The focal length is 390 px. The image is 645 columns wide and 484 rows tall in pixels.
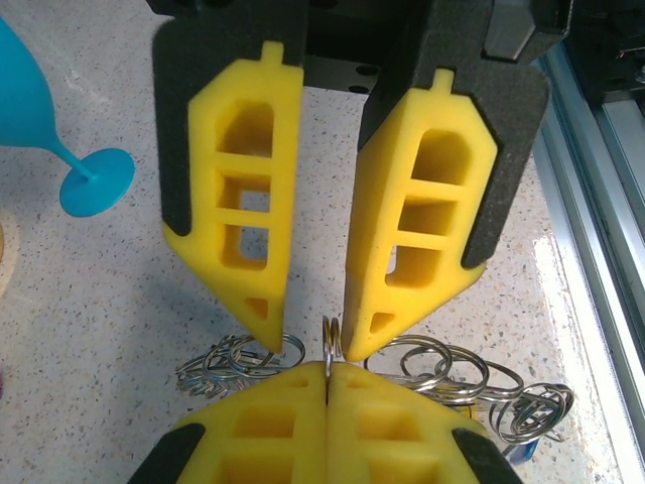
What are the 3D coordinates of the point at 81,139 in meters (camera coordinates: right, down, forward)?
(-0.242, -0.102, 0.390)

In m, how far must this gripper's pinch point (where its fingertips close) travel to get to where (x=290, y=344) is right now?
0.163

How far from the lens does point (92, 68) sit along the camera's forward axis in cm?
44.3

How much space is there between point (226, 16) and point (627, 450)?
25.2cm

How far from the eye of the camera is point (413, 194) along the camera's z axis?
7.6 cm

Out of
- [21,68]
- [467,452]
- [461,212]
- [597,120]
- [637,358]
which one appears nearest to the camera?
[467,452]

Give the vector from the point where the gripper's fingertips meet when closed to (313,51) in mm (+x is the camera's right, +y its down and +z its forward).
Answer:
(-4, -85, 11)

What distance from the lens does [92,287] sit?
304 millimetres

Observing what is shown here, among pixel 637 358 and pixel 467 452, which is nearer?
pixel 467 452

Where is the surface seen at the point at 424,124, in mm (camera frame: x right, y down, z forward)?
(19, -21, 72)

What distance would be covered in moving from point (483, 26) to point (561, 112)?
0.915 feet

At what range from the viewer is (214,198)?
0.076 m

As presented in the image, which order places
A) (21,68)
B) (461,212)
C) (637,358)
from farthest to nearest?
1. (21,68)
2. (637,358)
3. (461,212)

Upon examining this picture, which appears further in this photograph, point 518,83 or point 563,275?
point 563,275

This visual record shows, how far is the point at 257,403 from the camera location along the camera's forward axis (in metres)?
0.072

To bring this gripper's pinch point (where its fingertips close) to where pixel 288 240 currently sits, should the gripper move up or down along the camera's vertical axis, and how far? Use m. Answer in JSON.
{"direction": "up", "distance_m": 0.034}

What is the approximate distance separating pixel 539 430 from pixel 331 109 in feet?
0.887

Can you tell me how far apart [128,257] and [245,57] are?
0.285 m

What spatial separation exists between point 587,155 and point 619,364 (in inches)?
5.49

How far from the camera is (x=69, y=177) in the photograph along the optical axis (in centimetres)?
36.2

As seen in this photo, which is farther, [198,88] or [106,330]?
[106,330]

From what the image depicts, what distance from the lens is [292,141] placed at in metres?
0.072

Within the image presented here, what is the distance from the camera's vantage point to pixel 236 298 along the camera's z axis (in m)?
0.084

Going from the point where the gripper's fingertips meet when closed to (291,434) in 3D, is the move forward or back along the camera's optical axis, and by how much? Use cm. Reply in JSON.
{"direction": "back", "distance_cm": 2.1}

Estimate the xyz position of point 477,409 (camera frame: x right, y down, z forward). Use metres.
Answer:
(0.081, 0.088, 0.203)

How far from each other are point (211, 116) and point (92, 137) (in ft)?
1.272

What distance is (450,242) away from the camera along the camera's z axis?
0.264ft
